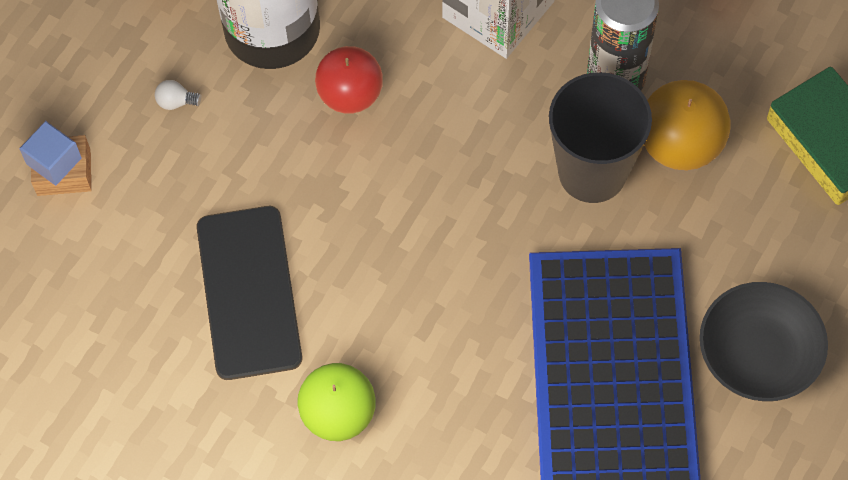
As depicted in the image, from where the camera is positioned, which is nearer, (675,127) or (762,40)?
(675,127)

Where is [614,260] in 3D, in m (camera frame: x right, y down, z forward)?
(0.162, 0.017, 1.710)

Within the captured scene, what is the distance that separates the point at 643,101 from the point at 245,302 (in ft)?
1.237

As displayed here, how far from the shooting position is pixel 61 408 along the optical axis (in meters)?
1.682

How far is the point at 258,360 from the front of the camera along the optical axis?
1.688 m

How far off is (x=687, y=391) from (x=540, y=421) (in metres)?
0.125

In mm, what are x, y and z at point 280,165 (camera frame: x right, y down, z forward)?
(-127, -66, 1770)

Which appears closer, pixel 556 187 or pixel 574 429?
pixel 574 429

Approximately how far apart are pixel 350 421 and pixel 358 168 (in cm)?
25.5

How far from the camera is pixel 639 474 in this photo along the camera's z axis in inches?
64.31

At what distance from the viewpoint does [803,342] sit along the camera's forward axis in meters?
1.686

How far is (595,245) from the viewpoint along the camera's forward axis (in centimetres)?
173.4

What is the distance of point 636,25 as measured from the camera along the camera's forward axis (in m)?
1.669

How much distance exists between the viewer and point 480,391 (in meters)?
1.682

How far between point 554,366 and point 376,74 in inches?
11.96

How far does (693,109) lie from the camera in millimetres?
1705

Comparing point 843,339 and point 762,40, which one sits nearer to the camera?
point 843,339
